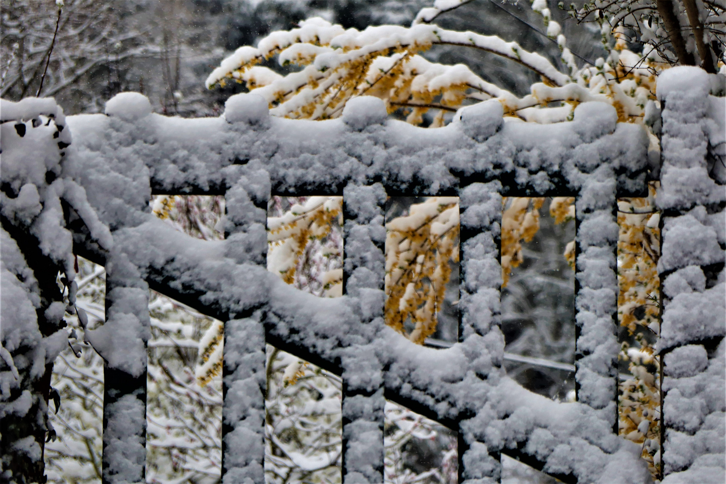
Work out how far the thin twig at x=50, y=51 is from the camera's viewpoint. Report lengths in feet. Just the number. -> 5.1
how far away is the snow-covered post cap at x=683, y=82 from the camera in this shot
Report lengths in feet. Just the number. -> 4.0
